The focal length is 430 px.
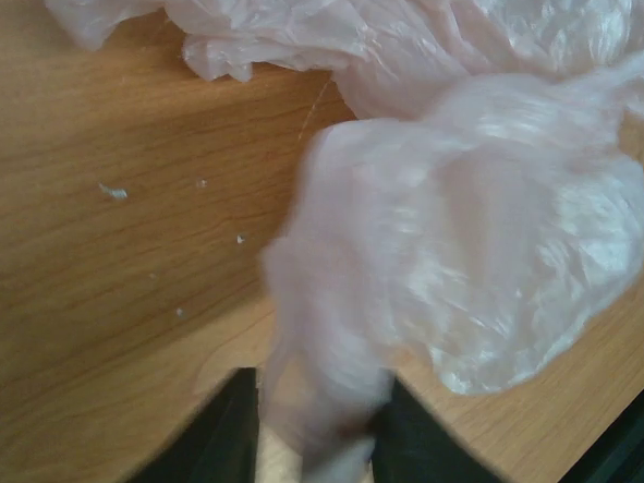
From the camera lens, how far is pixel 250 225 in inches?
6.95

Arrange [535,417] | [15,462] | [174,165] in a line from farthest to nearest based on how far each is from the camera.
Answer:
1. [535,417]
2. [174,165]
3. [15,462]

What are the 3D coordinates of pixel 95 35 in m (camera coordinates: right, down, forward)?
(-0.091, -0.083, 0.167)

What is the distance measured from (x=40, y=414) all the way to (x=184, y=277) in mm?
63

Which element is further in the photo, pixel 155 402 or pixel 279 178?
pixel 279 178

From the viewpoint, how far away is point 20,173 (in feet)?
0.473

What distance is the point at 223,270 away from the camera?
0.549 feet

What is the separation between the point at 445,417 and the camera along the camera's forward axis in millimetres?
196

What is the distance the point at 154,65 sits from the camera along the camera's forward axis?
0.175 meters

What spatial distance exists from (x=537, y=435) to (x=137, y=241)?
8.30 inches

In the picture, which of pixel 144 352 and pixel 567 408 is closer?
pixel 144 352

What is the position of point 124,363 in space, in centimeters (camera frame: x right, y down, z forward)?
(-6.8, 4.2, 14.5)

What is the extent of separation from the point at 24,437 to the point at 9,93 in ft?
0.388

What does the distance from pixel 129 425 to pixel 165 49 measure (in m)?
0.149

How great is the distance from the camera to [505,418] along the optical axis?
0.210m

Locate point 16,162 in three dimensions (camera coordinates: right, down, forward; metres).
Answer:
(-0.107, -0.028, 0.145)

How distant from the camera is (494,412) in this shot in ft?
0.682

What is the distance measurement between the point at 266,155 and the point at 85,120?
2.84 inches

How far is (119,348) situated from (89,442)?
0.030 meters

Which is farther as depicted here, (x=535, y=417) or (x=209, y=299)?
(x=535, y=417)

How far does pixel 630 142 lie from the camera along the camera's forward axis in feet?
1.037

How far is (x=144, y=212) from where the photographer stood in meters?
0.160

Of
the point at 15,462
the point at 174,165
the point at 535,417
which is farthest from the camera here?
the point at 535,417
